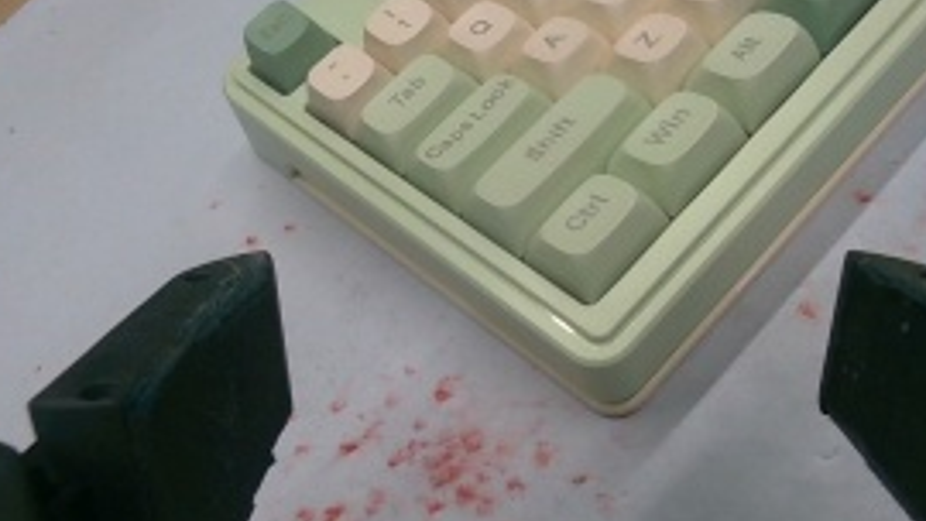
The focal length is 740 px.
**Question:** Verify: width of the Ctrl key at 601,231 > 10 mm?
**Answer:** yes

